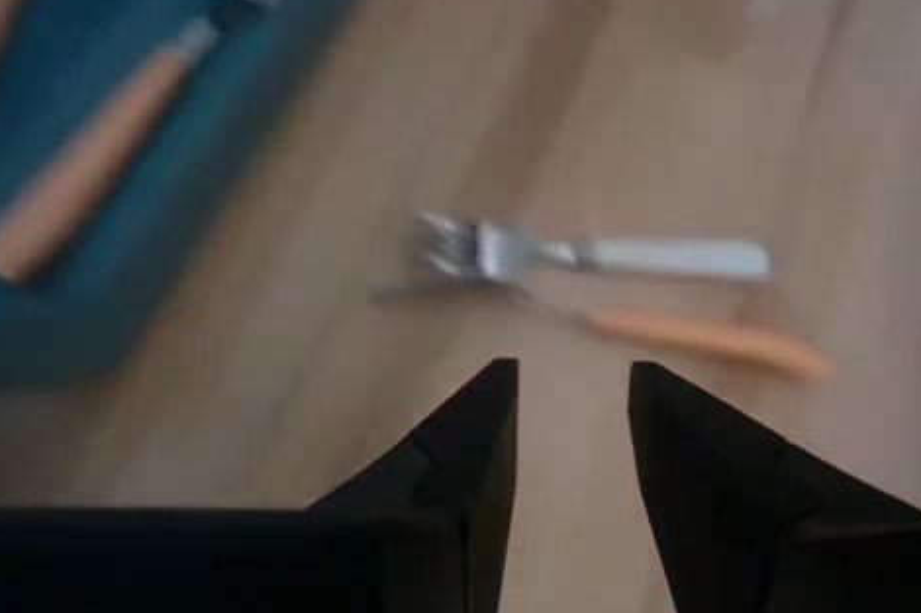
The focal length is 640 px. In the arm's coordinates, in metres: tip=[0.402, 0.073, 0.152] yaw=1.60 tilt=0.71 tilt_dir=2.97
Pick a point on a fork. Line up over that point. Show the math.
Fork: at (24, 237)
Going straight down, the gripper lands at: (489, 465)
Gap right in the picture ≈ -0.177 m
Gap up in the picture ≈ 0.076 m
Picture right, in the arm's axes = (cos(yaw), sin(yaw)) = (cos(1.60), sin(1.60)) = (-0.029, 1.000)
Picture up, in the arm's axes = (-sin(yaw), cos(yaw)) = (-1.000, -0.029)
Move = gap right × picture right + gap up × picture up = -0.177 × (-0.029, 1.000) + 0.076 × (-1.000, -0.029) = (-0.071, -0.179) m
New position = tip + move = (0.402, 0.073) + (-0.071, -0.179) = (0.331, -0.106) m
Length of the move = √((-0.071)² + (-0.179)²) = 0.193 m
Lined up to begin with (within 0.02 m)? 0.193 ≥ 0.02, so no
